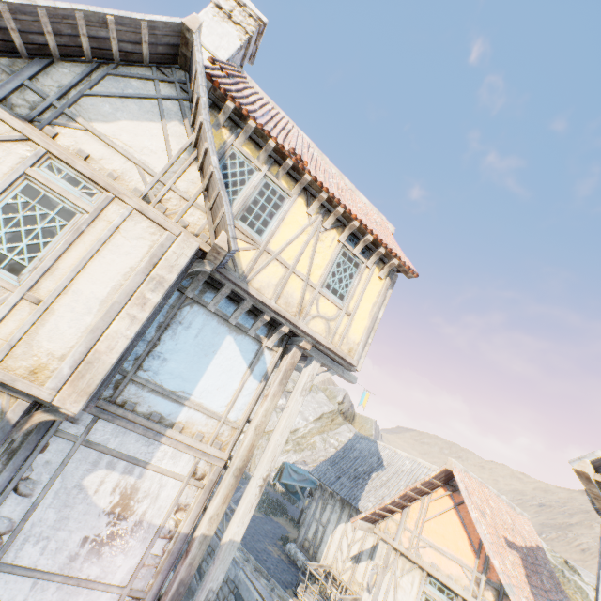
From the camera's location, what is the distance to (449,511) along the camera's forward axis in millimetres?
9242

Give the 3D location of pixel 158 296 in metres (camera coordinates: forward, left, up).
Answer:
(4.71, 2.23, 0.07)

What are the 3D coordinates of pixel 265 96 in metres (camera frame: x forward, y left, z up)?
(9.07, 1.06, 6.16)

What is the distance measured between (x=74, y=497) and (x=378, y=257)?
7825 millimetres

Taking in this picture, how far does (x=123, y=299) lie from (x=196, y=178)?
99.5 inches

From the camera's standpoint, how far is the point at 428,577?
884 centimetres

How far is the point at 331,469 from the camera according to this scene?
15.6 meters

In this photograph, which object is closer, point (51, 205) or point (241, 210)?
point (51, 205)

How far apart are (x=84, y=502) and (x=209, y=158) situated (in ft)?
19.7

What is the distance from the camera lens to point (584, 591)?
75.0ft

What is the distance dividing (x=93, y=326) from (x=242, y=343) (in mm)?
2874

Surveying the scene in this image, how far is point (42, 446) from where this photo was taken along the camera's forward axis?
4.69 metres

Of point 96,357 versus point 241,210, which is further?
point 241,210

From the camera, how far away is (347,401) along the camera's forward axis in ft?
141

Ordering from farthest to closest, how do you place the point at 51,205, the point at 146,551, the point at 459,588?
the point at 459,588, the point at 146,551, the point at 51,205

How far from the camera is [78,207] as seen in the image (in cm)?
441

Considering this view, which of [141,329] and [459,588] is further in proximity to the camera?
[459,588]

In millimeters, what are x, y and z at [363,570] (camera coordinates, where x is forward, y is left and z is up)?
(12031, -2538, -10809)

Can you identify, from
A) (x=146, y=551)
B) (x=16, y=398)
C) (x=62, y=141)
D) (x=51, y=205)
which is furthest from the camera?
(x=146, y=551)

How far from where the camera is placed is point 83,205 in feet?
14.5

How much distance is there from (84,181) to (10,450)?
4191 millimetres

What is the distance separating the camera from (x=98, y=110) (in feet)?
16.1

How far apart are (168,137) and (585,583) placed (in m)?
39.6
